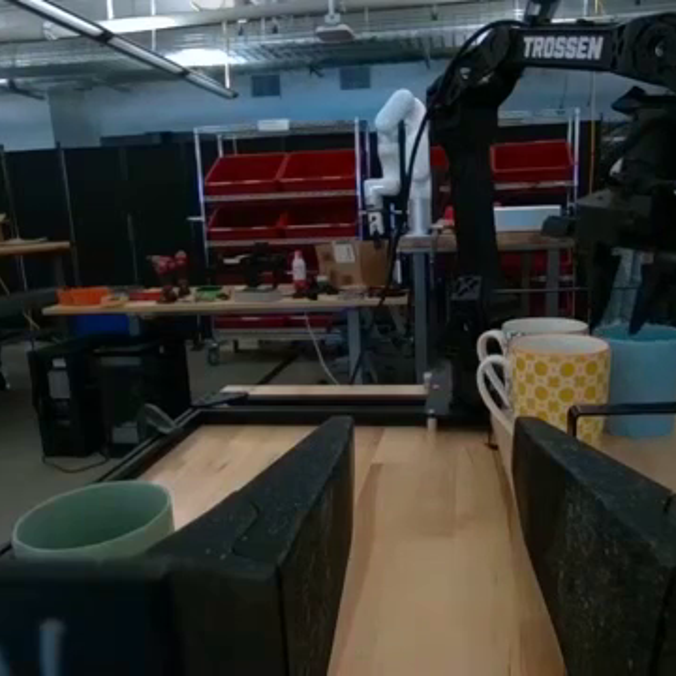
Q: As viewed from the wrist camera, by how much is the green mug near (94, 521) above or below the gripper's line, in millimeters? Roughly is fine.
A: 188 down
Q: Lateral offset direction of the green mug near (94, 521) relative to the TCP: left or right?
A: left
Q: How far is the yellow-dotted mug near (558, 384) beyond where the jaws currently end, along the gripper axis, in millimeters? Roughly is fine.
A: 374
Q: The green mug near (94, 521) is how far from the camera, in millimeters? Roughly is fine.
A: 395
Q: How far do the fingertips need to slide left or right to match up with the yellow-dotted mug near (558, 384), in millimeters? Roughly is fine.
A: 131 right
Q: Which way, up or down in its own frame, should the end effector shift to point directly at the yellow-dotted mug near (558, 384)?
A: down
